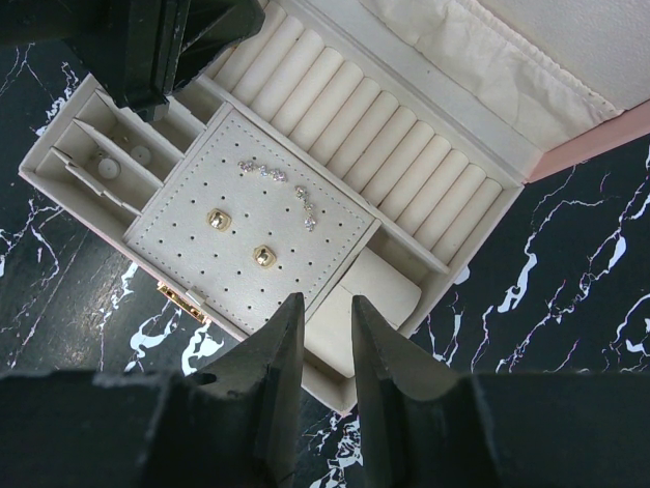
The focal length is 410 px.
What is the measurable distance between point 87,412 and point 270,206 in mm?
202

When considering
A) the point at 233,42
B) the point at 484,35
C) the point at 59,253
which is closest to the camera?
the point at 484,35

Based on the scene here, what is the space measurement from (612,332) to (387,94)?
0.261 m

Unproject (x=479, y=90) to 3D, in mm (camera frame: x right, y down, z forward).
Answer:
(83, -82, 215)

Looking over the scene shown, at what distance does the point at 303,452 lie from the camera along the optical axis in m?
0.313

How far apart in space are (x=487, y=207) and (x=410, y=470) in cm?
20.6

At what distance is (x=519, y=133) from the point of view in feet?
0.742

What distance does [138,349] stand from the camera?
0.307 metres

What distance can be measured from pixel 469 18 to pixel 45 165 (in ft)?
0.760

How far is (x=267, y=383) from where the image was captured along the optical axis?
0.078 meters

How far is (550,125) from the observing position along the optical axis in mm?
209

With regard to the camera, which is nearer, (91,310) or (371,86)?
(371,86)

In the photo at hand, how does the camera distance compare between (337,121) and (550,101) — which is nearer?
(550,101)

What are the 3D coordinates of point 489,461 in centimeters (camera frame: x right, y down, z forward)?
(1.5, 1.9, 3.5)

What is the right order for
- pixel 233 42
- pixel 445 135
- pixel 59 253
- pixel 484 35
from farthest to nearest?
pixel 59 253, pixel 445 135, pixel 233 42, pixel 484 35

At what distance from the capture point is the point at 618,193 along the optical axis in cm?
31.3

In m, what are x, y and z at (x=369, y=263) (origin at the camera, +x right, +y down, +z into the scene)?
(0.025, 0.011, 0.231)

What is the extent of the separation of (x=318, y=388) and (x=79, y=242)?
21.1 cm

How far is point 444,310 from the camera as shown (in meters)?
0.312

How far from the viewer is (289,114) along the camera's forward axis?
23.8 cm

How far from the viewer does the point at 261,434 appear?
0.229 feet

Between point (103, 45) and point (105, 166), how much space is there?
132 mm
